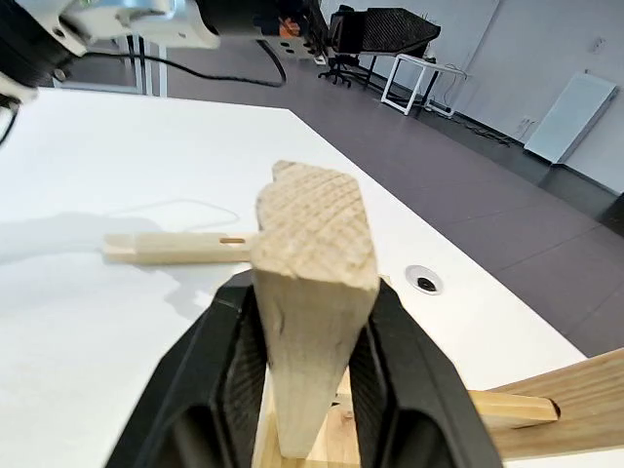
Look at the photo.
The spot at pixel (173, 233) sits 33.5 centimetres from the camera.
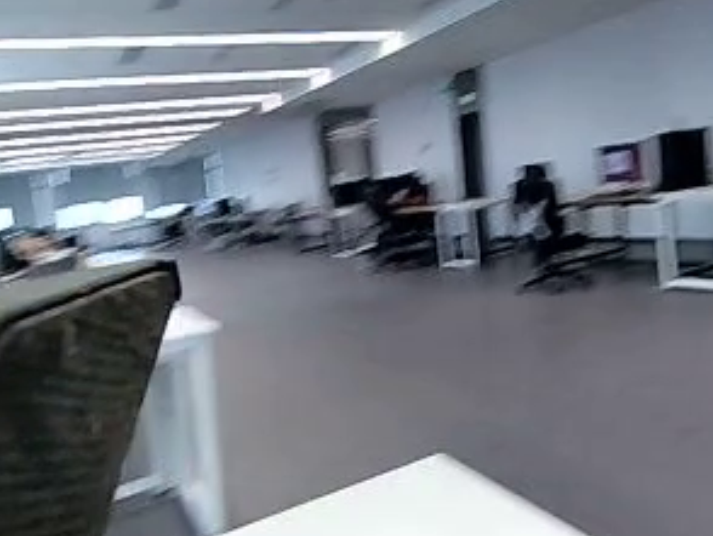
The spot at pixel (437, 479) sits 95.3 centimetres from the camera.
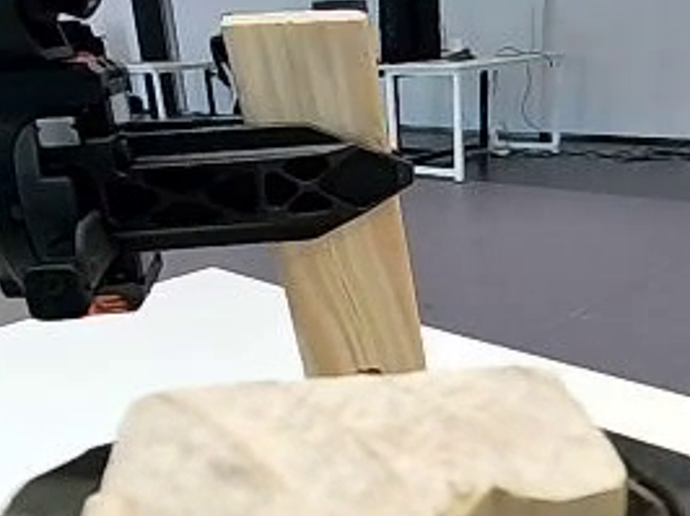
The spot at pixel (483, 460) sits 6.9 centimetres from the camera.
